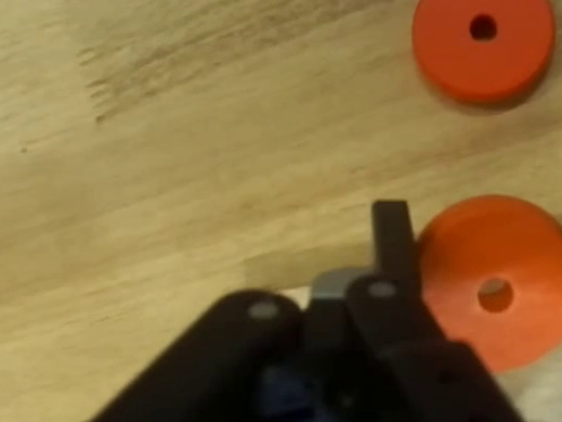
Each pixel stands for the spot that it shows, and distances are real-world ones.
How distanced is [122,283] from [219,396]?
0.444ft

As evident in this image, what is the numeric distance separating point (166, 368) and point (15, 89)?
154 mm

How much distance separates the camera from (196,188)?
0.745ft

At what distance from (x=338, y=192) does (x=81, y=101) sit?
79 millimetres

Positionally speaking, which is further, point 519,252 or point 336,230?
point 336,230

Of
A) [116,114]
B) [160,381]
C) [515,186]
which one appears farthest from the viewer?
[116,114]

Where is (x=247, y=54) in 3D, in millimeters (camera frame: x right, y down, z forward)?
(-9, -44, 223)

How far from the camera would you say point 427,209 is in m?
0.21

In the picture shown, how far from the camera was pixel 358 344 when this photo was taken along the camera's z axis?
0.380ft

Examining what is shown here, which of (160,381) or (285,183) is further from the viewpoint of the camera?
(285,183)

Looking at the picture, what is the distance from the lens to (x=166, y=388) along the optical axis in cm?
10.4

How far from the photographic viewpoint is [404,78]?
0.21m

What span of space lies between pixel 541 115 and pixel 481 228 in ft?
0.19

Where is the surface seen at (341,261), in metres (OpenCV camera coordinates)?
(0.017, 0.014, 0.219)

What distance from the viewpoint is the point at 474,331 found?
16.5cm

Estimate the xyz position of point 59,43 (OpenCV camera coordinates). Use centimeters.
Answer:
(-6.4, -4.9, 23.5)

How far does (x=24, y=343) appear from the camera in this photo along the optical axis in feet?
0.78

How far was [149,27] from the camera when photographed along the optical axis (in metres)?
0.23

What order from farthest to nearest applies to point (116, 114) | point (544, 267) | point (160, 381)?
point (116, 114)
point (544, 267)
point (160, 381)

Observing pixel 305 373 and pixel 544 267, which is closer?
pixel 305 373

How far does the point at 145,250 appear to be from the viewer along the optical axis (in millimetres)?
230

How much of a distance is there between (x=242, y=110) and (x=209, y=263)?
1.73 inches

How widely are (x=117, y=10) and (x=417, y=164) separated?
9.7 centimetres
